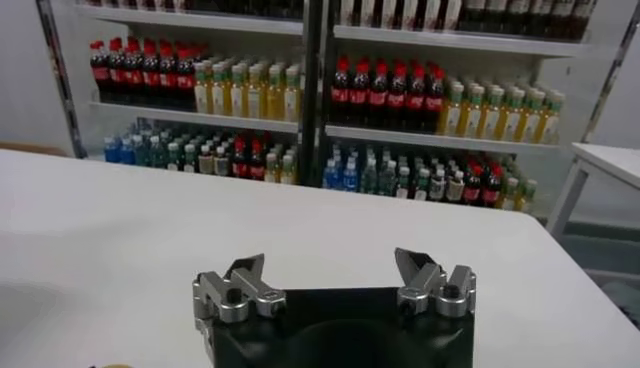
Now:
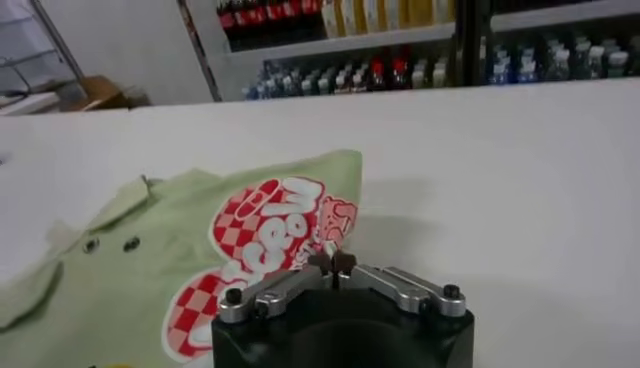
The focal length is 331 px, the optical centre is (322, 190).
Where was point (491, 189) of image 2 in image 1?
[233, 253]
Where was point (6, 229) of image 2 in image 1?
out of view
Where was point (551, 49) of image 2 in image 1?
[367, 156]
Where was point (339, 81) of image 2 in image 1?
[204, 149]
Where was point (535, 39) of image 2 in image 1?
[359, 146]
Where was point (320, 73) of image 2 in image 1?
[189, 138]
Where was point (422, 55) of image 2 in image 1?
[279, 140]
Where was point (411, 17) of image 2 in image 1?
[269, 111]
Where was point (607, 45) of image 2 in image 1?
[400, 160]
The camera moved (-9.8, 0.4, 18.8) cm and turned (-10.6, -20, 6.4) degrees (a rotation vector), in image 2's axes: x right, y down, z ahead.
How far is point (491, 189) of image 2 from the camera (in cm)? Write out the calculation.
Same point in image 1: (233, 253)
Lens distortion: small
With the camera's turn undone = (233, 253) rotated by (10.6, 20, -6.4) degrees = (355, 192)
Parallax in x = 355 − 491 = -136 px
Pixels from centre = 355 − 322 = 33 px
Depth = (focal length × move right − pixels from centre × move ahead) / parallax = (331 × (-9.8) − 33 × 18.8) / (-136) = (-3243.8 − 620.4) / (-136) = -3864.2 / (-136) = 28.4 cm
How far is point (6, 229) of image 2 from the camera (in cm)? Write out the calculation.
Same point in image 1: out of view, so can't triangulate
Depth ≈ 40.7 cm
